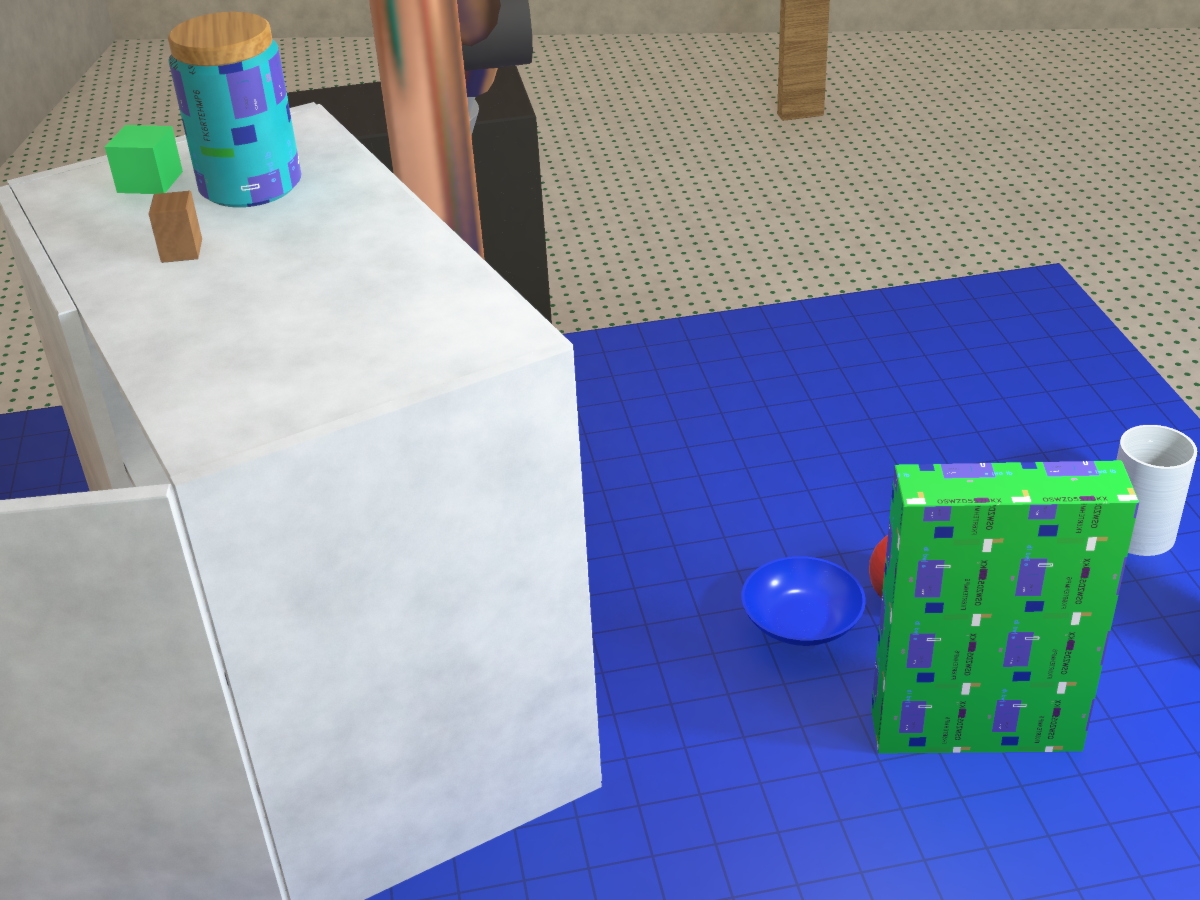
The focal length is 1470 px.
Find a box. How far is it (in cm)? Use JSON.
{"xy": [998, 604], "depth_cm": 120.0}
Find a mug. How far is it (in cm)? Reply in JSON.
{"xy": [1157, 483], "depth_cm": 145.0}
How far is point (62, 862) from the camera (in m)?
1.100
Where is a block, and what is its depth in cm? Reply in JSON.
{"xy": [175, 226], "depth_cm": 112.7}
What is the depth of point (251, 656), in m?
1.018
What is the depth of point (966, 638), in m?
1.224
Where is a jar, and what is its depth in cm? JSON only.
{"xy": [234, 108], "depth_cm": 115.6}
